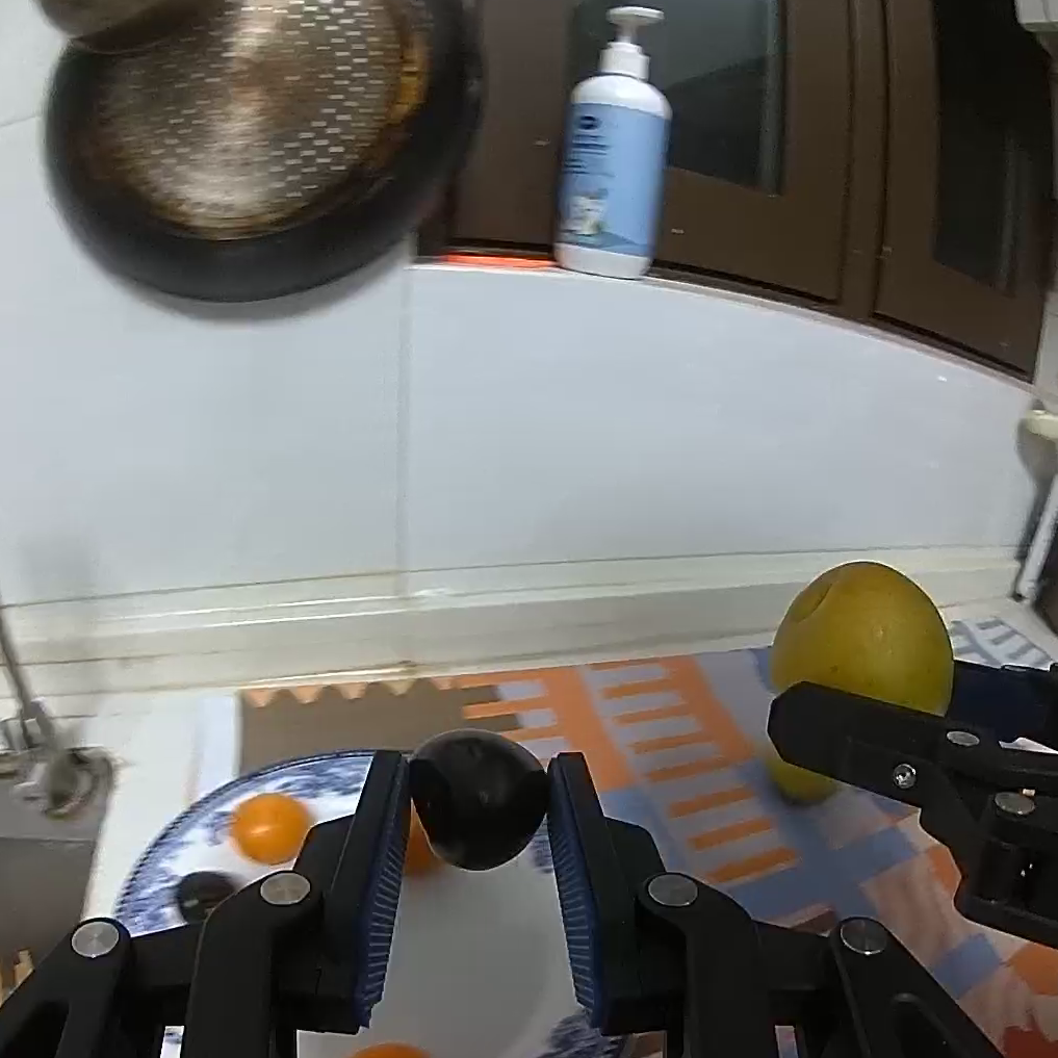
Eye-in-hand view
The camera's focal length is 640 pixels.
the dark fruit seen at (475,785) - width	2.4 cm
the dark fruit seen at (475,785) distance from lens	11.1 cm
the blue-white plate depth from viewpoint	22.1 cm
